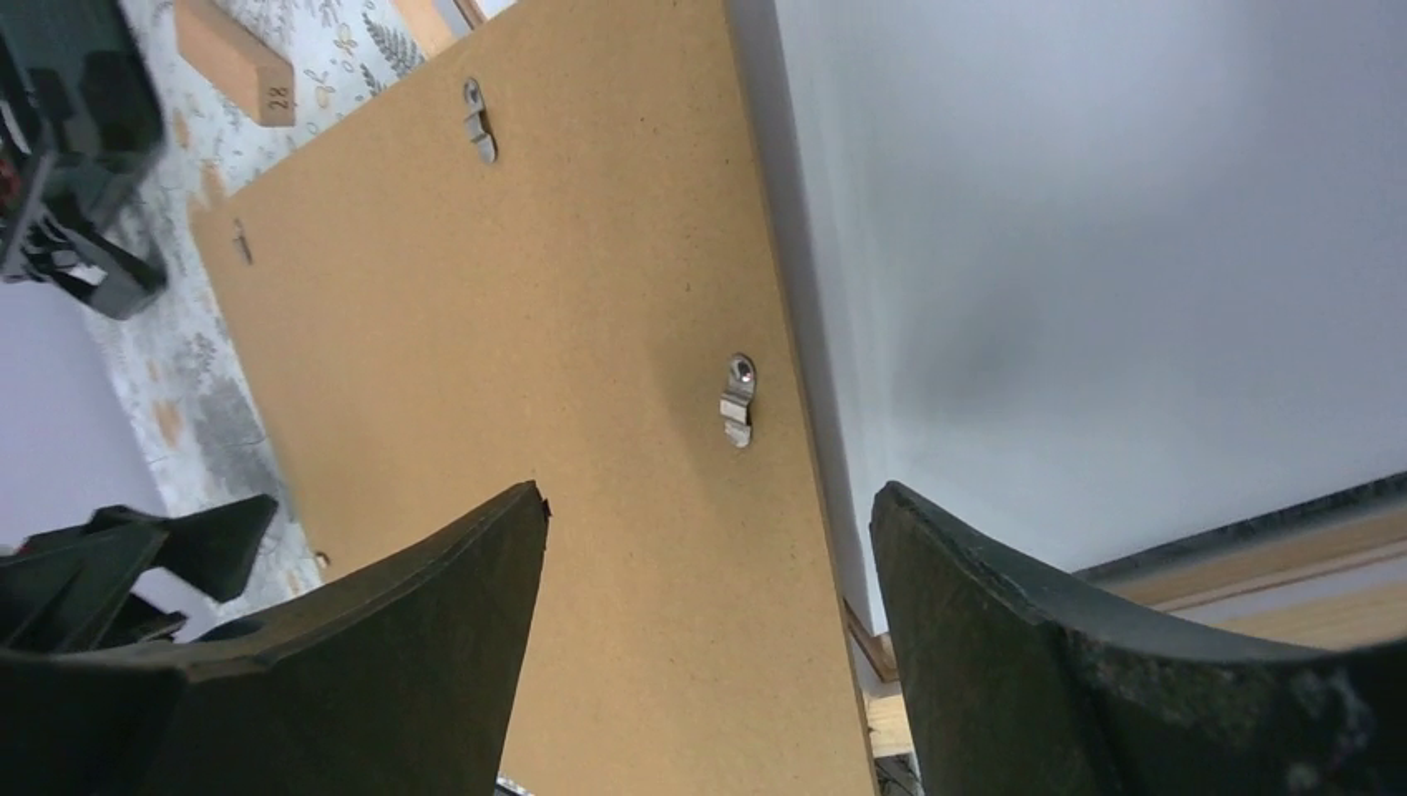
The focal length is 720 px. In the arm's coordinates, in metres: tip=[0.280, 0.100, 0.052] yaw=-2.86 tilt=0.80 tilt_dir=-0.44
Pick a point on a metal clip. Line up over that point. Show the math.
Metal clip: pixel (740, 390)
Where the gripper would land: (773, 452)
Offset right in the image ~ -0.012 m
Offset up in the image ~ 0.012 m
Image right, in the arm's axes = (cos(yaw), sin(yaw)) = (cos(-2.86), sin(-2.86)) = (-0.961, -0.278)
Image up, in the arm's axes = (-sin(yaw), cos(yaw)) = (0.278, -0.961)
Move = offset right * image right + offset up * image up = -0.012 * (-0.961, -0.278) + 0.012 * (0.278, -0.961) = (0.015, -0.008) m
Target = tip + move = (0.280, 0.100) + (0.015, -0.008) = (0.295, 0.092) m
Distance to move = sqrt(0.015**2 + (-0.008)**2) = 0.017 m
Lined up before moving (within 0.02 m)? 0.017 < 0.02, so yes
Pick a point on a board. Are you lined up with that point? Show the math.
Board: pixel (490, 315)
Where the gripper would land: (773, 452)
Offset right in the image ~ -0.110 m
Offset up in the image ~ 0.016 m
Image right, in the arm's axes = (cos(yaw), sin(yaw)) = (cos(-2.86), sin(-2.86)) = (-0.961, -0.278)
Image up, in the arm's axes = (-sin(yaw), cos(yaw)) = (0.278, -0.961)
Move = offset right * image right + offset up * image up = -0.110 * (-0.961, -0.278) + 0.016 * (0.278, -0.961) = (0.110, 0.015) m
Target = tip + move = (0.280, 0.100) + (0.110, 0.015) = (0.390, 0.115) m
Distance to move = sqrt(0.110**2 + 0.015**2) = 0.111 m
Lined up (within 0.02 m)? 0.111 >= 0.02, so no
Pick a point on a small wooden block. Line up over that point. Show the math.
Small wooden block: pixel (236, 62)
Where the gripper would land: (773, 452)
Offset right in the image ~ -0.270 m
Offset up in the image ~ 0.098 m
Image right, in the arm's axes = (cos(yaw), sin(yaw)) = (cos(-2.86), sin(-2.86)) = (-0.961, -0.278)
Image up, in the arm's axes = (-sin(yaw), cos(yaw)) = (0.278, -0.961)
Move = offset right * image right + offset up * image up = -0.270 * (-0.961, -0.278) + 0.098 * (0.278, -0.961) = (0.287, -0.019) m
Target = tip + move = (0.280, 0.100) + (0.287, -0.019) = (0.567, 0.081) m
Distance to move = sqrt(0.287**2 + (-0.019)**2) = 0.288 m
Lined up before moving (within 0.02 m)? 0.288 >= 0.02, so no
